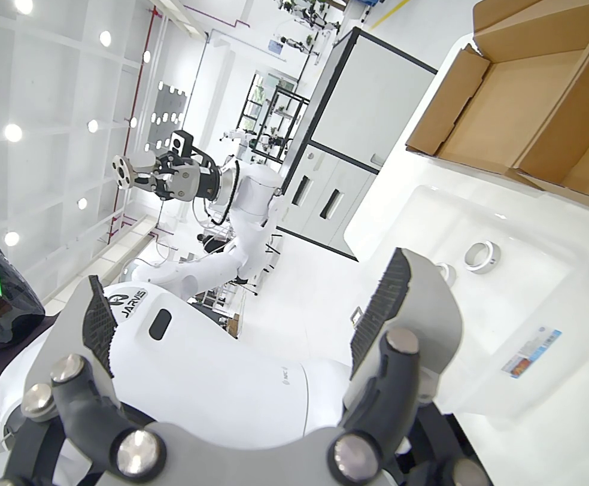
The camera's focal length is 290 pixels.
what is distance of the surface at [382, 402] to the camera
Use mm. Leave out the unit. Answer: 66
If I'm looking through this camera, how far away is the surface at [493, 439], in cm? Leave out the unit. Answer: 33.2
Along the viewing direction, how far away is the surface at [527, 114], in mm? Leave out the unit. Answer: 481
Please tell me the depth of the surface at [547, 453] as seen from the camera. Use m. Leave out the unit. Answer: 0.280
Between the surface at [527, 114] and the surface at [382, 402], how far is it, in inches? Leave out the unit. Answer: 22.9
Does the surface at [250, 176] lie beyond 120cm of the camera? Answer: no
